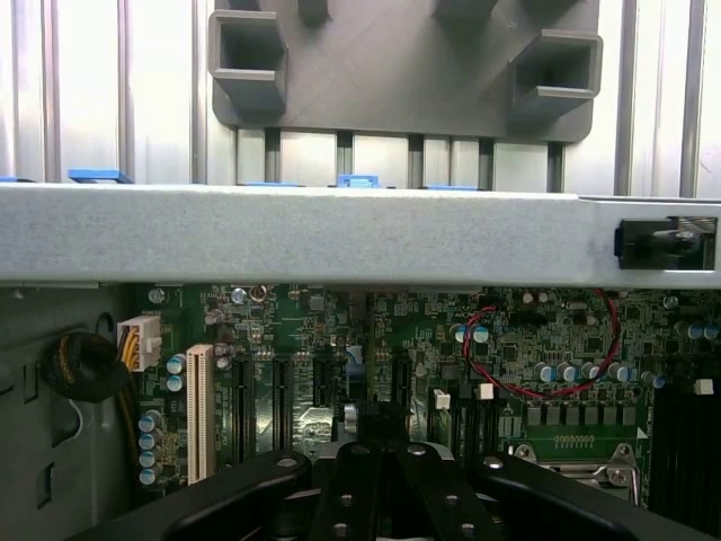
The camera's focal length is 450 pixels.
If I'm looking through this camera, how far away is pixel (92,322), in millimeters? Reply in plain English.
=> 200 mm or so.
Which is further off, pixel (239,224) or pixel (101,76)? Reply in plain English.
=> Pixel (101,76) is the farther one.
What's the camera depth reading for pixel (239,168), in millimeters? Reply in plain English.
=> About 244 mm.
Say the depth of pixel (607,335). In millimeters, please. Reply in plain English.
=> 237 mm or so.
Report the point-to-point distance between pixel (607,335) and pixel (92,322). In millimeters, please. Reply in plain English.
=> They're about 258 mm apart.
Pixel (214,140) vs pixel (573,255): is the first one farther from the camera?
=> yes
